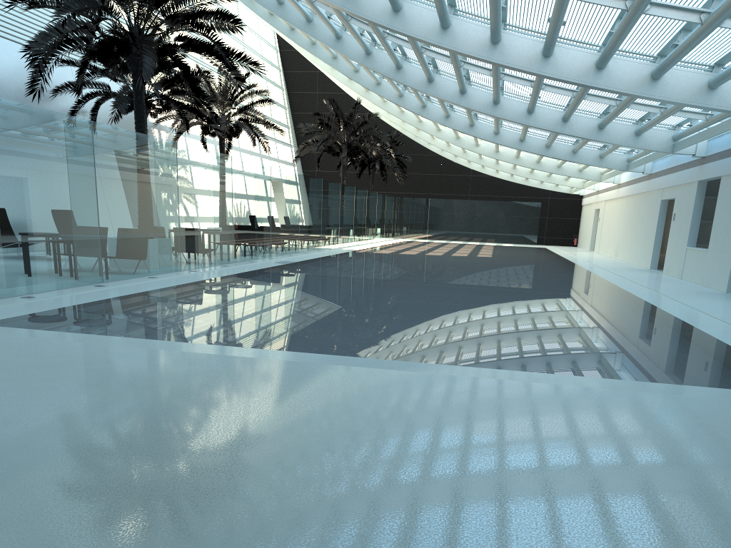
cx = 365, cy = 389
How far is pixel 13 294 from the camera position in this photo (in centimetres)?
890

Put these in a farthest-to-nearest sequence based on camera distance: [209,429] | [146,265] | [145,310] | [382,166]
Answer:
[382,166] → [146,265] → [145,310] → [209,429]

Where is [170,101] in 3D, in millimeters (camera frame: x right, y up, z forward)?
(-5850, 8667, 18715)

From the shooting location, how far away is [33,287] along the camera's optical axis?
9.26m

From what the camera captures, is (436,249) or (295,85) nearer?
(436,249)

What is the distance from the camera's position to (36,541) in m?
2.50

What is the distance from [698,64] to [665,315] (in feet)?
14.9

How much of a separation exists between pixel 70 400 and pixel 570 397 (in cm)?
373

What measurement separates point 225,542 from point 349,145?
30600 mm

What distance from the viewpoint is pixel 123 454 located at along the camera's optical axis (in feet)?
11.2

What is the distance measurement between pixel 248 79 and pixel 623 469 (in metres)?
37.4

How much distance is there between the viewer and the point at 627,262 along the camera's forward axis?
24476 millimetres

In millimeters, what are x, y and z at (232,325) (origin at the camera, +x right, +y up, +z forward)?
(-1648, 802, 7703)

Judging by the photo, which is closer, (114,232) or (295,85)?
(114,232)

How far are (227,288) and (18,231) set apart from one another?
11.3 feet

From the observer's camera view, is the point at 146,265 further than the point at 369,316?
Yes

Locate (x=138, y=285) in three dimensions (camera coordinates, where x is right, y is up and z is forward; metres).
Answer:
(-4.03, 1.86, 11.07)

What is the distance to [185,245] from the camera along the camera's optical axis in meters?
13.7

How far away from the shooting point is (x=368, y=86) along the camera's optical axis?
23219 mm

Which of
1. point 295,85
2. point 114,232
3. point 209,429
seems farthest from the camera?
point 295,85

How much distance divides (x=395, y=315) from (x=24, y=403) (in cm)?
564

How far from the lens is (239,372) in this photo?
5258mm

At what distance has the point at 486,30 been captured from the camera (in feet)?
36.8
